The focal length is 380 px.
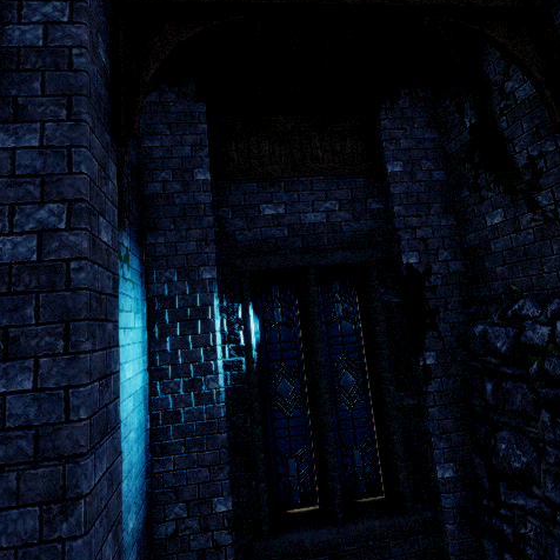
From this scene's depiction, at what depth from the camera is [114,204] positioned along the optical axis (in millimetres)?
2986

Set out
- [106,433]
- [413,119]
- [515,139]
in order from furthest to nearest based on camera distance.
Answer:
1. [413,119]
2. [515,139]
3. [106,433]

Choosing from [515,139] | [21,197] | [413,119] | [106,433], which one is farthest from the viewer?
[413,119]

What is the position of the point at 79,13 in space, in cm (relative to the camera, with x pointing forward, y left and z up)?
(242, 141, 188)

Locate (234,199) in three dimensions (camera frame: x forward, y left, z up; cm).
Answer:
(582, 72, 129)

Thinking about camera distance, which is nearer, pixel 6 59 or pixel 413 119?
pixel 6 59

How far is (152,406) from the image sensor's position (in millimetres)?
5028

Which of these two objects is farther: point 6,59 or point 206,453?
point 206,453

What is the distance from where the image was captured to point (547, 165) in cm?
446

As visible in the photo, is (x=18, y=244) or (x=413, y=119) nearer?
(x=18, y=244)

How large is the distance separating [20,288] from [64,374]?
0.57 meters

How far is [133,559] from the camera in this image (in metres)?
4.26

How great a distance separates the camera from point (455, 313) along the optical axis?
5855mm

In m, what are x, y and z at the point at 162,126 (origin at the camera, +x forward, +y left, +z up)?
(5.47, 1.79, 2.36)

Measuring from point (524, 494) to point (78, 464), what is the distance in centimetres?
498

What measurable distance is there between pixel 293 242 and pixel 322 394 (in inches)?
89.3

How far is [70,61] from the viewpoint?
237 centimetres

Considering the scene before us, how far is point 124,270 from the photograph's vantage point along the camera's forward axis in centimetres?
439

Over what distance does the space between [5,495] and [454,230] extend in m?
6.11

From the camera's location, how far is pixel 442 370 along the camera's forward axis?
18.8 ft

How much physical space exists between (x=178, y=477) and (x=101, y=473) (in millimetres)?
2919

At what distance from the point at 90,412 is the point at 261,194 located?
4313 mm

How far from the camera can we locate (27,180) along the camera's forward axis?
7.38 ft
